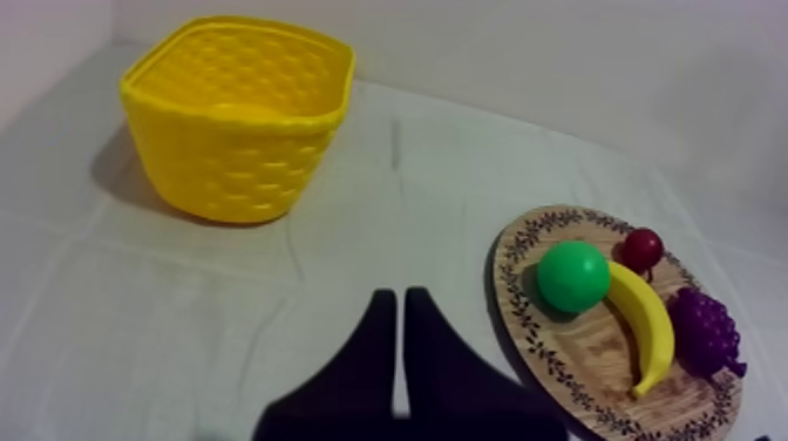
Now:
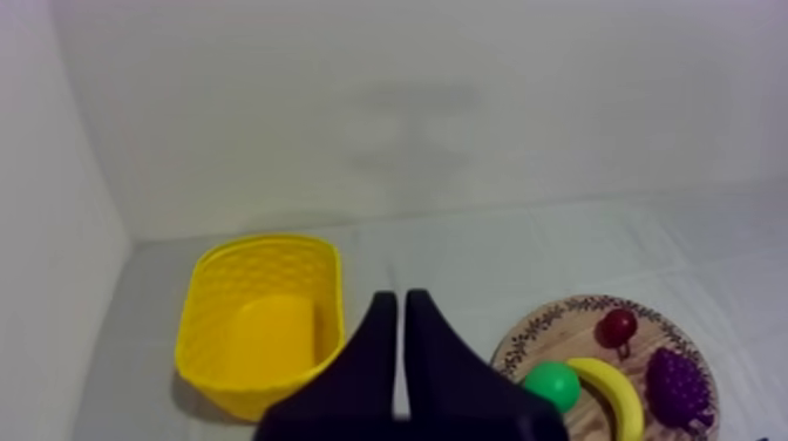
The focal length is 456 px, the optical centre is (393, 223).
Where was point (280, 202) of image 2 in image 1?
hidden
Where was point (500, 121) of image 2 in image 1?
[548, 21]
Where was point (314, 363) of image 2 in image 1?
[281, 174]
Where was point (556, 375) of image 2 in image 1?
[585, 255]
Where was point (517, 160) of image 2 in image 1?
[553, 71]
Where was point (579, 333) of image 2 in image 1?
[597, 246]
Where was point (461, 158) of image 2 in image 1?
[498, 46]
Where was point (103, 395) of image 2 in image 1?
[13, 154]
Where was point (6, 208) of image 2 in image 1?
out of view
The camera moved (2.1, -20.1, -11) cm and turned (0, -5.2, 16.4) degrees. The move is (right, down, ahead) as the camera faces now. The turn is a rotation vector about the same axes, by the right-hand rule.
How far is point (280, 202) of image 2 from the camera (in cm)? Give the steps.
Same point in image 1: hidden, so can't triangulate
Estimated depth ≈ 73.4 cm
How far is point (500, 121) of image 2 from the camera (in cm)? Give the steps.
Same point in image 1: (548, 21)
Lens distortion: too large to triangulate
Estimated depth ≈ 69.4 cm
